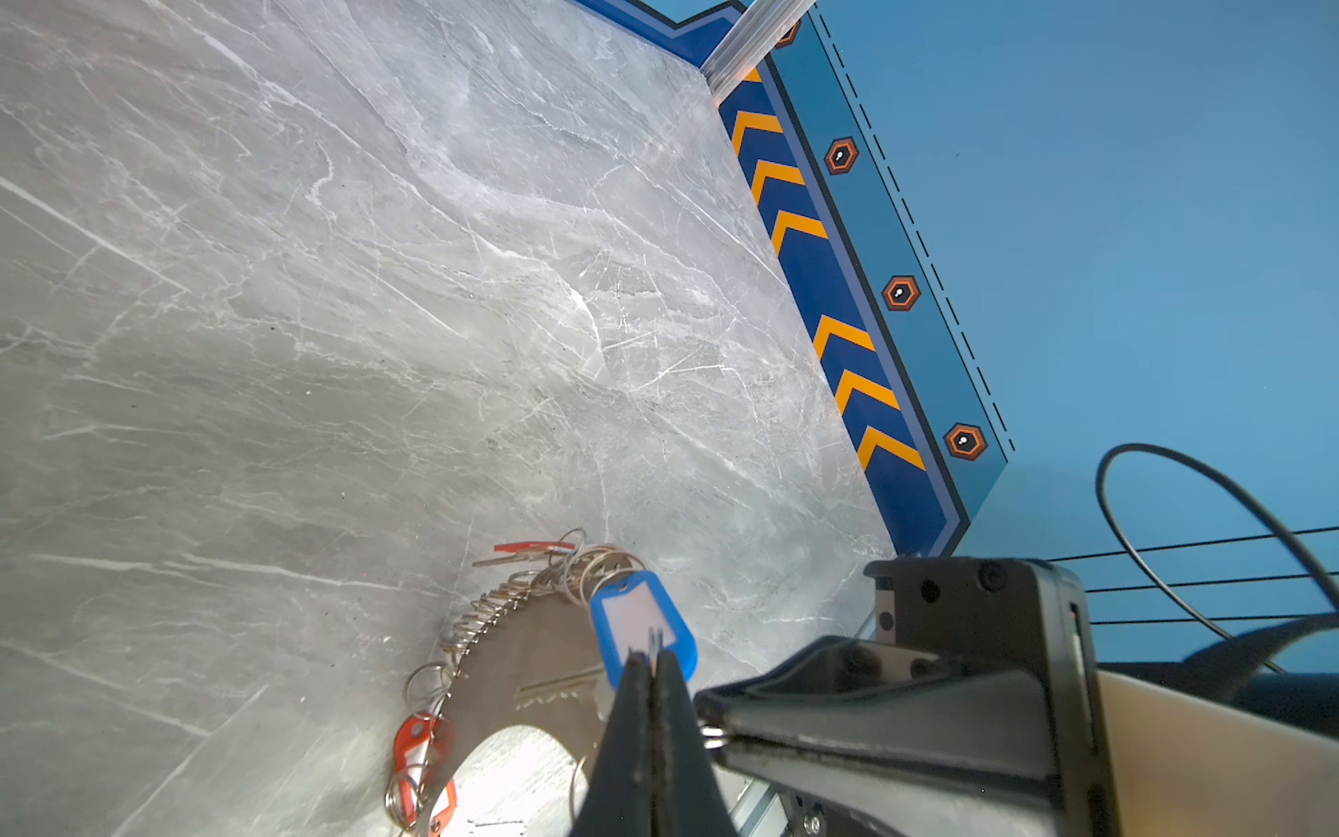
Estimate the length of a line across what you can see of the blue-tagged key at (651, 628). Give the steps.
Physical size ≈ 2.2 cm
Edge pixels: (598, 641), (682, 621)
Apparent size = sqrt((682 - 598)^2 + (641 - 621)^2) = 86 px
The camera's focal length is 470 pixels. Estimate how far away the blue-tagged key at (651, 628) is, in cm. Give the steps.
Distance from the camera = focal length * physical size / apparent size = 470 * 2.2 / 86 = 12.0 cm
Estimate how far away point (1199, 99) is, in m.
0.433
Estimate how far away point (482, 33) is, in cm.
40.8
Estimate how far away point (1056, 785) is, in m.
0.107
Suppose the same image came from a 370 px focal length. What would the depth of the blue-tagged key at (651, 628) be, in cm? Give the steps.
Distance from the camera = focal length * physical size / apparent size = 370 * 2.2 / 86 = 9.5 cm
